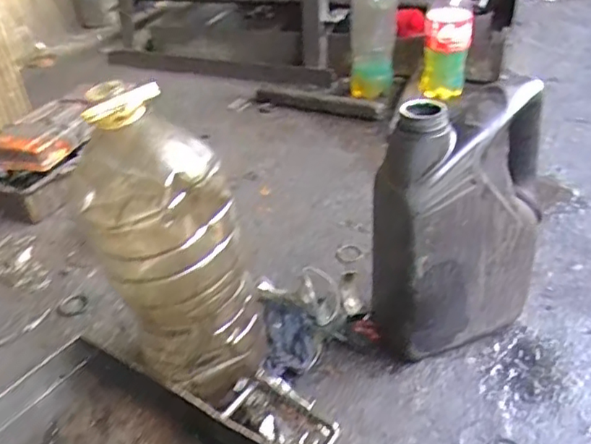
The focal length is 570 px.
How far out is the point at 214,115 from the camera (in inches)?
62.57

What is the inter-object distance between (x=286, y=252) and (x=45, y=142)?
50.2 centimetres

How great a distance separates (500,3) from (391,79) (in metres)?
1.405

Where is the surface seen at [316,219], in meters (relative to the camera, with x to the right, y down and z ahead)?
(0.040, -0.005, 1.072)

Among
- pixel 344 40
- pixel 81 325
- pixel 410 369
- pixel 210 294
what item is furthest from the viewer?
pixel 344 40

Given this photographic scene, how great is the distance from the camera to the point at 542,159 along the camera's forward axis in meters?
1.169

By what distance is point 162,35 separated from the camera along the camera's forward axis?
1.754m

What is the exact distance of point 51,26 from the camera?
215.2cm

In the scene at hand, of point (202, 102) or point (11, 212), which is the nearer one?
point (11, 212)

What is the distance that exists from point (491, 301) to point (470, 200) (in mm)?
180

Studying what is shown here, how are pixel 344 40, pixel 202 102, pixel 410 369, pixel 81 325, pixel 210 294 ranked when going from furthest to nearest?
pixel 202 102 → pixel 344 40 → pixel 81 325 → pixel 410 369 → pixel 210 294

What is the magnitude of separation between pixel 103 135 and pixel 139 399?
1.248ft

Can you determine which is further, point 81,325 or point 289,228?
point 289,228

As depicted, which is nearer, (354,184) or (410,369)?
(410,369)

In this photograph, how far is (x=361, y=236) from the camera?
1.008 meters

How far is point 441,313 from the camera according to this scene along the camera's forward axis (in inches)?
29.11

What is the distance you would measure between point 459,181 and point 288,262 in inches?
16.65

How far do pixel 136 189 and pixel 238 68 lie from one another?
46.17 inches

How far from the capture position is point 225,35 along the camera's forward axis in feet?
5.574

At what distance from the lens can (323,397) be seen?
745 millimetres

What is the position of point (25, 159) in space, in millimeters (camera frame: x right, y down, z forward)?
(-508, -118, 1081)

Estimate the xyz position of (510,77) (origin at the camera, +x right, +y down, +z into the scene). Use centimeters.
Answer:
(61.5, -41.5, 164.3)

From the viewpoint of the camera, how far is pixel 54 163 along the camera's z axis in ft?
3.557
